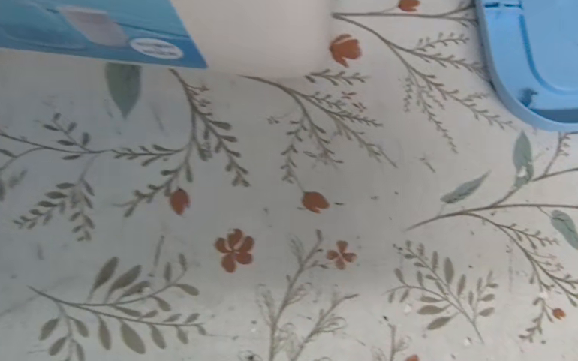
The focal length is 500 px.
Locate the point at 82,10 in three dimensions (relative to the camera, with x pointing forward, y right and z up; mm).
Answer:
(213, -65, 53)

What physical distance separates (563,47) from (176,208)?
0.20 meters

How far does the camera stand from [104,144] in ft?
0.86

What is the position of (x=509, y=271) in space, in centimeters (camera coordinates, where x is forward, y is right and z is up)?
(22.3, 10.4, -4.0)

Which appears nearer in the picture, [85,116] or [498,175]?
[498,175]

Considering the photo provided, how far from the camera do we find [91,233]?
25.0 cm

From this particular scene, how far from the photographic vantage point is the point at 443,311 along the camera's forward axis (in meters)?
0.22

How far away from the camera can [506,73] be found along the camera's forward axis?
0.806 ft

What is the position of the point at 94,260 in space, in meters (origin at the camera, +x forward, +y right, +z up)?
(0.247, -0.075, -0.033)

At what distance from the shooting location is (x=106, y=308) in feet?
0.79

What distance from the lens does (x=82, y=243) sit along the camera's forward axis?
24.9 centimetres

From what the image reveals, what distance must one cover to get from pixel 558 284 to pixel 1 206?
0.24 meters

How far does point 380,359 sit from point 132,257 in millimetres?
112

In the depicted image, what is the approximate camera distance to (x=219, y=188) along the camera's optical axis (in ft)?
0.82

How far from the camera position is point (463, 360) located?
214 millimetres

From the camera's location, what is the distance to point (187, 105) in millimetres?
262

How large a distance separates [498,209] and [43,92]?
208mm

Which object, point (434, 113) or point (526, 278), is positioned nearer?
point (526, 278)

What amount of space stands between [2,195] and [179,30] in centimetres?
10.3

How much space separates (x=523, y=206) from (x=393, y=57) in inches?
3.80
